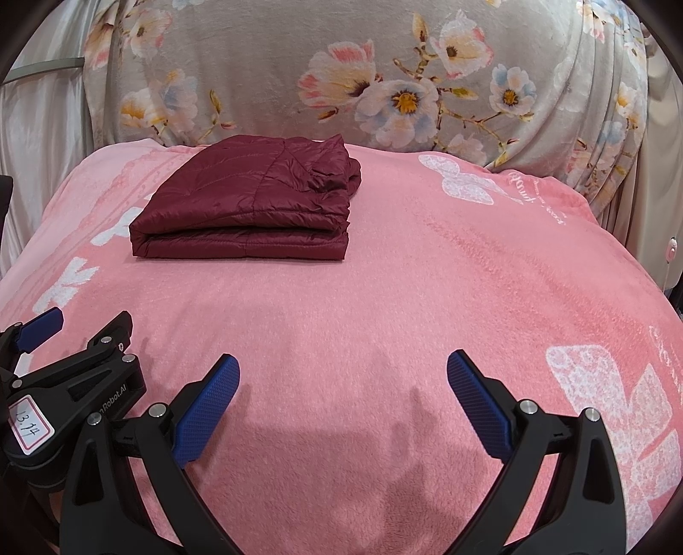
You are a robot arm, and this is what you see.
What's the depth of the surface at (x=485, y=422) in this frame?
It's 6.9 centimeters away.
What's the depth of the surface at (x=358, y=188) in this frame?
It's 40.6 centimeters away.
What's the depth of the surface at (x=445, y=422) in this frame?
It's 13.1 centimeters away.
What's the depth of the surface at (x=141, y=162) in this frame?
It's 44.0 centimeters away.
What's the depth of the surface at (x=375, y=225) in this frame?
It's 31.7 centimeters away.
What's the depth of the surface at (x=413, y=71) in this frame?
It's 46.2 centimeters away.
